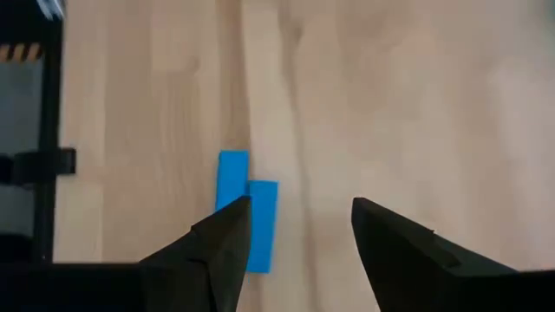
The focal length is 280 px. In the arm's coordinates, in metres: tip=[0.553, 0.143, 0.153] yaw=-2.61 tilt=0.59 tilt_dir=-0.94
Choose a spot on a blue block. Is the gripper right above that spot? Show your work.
Blue block: pixel (263, 189)
Going straight down, the gripper lands at: (301, 215)
Error right in the picture ≈ -0.033 m
Error up in the picture ≈ 0.021 m
Picture right, in the arm's axes = (cos(yaw), sin(yaw)) = (cos(-2.61), sin(-2.61)) = (-0.862, -0.507)
Picture up, in the arm's axes = (-sin(yaw), cos(yaw)) = (0.507, -0.862)
Move = error right × picture right + error up × picture up = -0.033 × (-0.862, -0.507) + 0.021 × (0.507, -0.862) = (0.039, -0.001) m
Goal = tip + move = (0.553, 0.143) + (0.039, -0.001) = (0.592, 0.142) m
Length of the move = √(0.039² + (-0.001)²) = 0.039 m
Lined up (within 0.02 m)? 0.039 ≥ 0.02, so no
